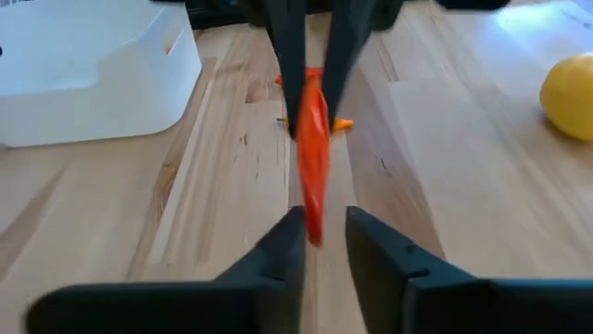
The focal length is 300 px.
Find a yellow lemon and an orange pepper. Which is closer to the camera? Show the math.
Yellow lemon: at (567, 88), depth ~ 19.3 cm
Orange pepper: at (313, 122), depth ~ 10.2 cm
Comparison: 10.2 < 19.3
Closer: orange pepper
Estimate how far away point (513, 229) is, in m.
0.169
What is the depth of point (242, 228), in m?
0.191
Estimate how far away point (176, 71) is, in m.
0.266
